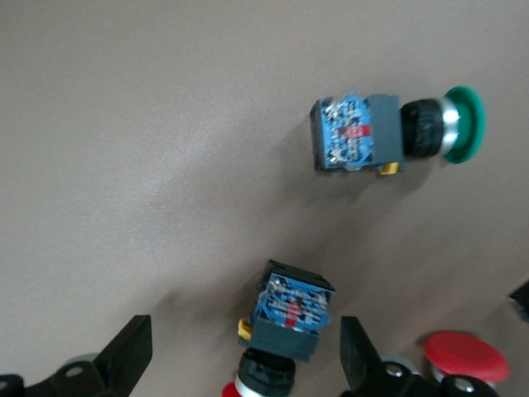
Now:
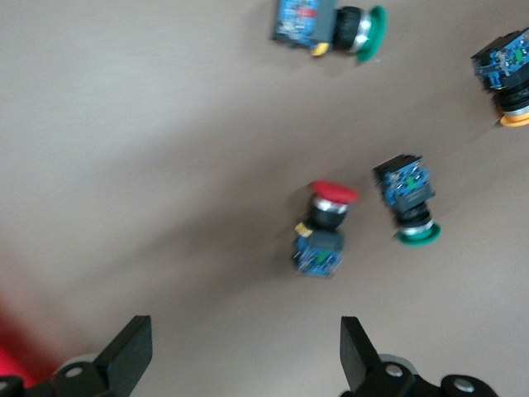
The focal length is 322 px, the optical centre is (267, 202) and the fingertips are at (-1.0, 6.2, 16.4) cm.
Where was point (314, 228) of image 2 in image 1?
out of view
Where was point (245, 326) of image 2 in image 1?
out of view
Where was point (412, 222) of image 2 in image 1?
out of view
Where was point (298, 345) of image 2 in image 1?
out of view
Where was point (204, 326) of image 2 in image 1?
out of view
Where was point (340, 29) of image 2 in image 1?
[418, 135]
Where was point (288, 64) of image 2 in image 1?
[344, 190]
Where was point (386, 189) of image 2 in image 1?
out of view
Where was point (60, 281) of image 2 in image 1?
out of view
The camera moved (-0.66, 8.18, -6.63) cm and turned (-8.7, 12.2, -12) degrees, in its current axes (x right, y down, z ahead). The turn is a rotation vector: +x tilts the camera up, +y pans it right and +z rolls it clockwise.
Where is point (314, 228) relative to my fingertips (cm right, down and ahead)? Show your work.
Match in image 1: out of view, so can't triangulate
Depth by eye: about 27.2 cm
Right of the camera = (x - centre x) * depth / focal length = (314 - 267) * 27.2 / 322 = 4.0 cm
Down from the camera = (y - centre y) * depth / focal length = (228 - 202) * 27.2 / 322 = 2.2 cm
Offset = (right, down, depth) - fingertips = (4.0, 2.2, 27.2) - (-1.0, 6.2, 16.4) = (5.0, -4.0, 10.8) cm
Between the fingers? no
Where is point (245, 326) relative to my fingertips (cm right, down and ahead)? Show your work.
Match in image 1: out of view, so can't triangulate
Depth by eye: about 30.4 cm
Right of the camera = (x - centre x) * depth / focal length = (245 - 267) * 30.4 / 322 = -2.1 cm
Down from the camera = (y - centre y) * depth / focal length = (326 - 202) * 30.4 / 322 = 11.7 cm
Offset = (right, down, depth) - fingertips = (-2.1, 11.7, 30.4) - (-1.0, 6.2, 16.4) = (-1.1, 5.5, 14.0) cm
Between the fingers? no
